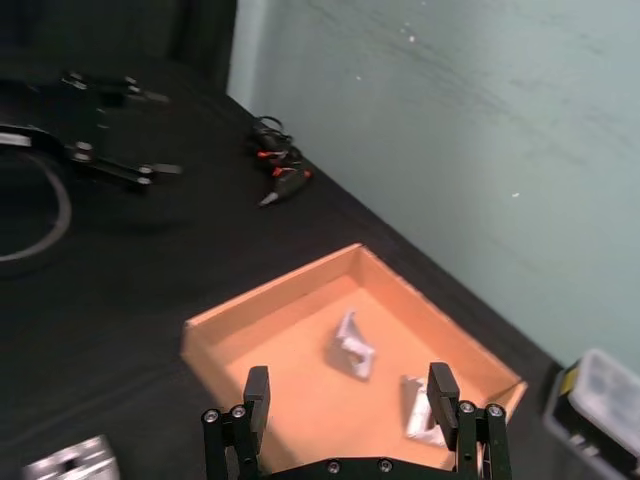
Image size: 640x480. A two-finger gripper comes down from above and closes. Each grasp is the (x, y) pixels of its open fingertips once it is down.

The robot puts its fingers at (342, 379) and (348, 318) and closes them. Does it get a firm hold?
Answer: Yes

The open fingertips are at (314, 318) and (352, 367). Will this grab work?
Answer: No

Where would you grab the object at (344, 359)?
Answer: [[341, 377], [359, 323]]

